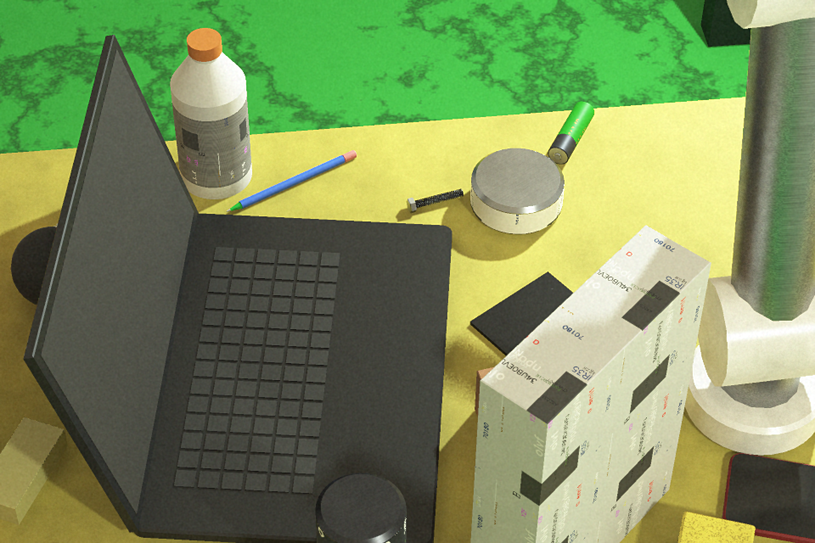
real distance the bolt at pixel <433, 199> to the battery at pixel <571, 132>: 0.5 ft
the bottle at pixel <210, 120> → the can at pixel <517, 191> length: 0.9 ft
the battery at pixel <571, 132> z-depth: 5.9 ft
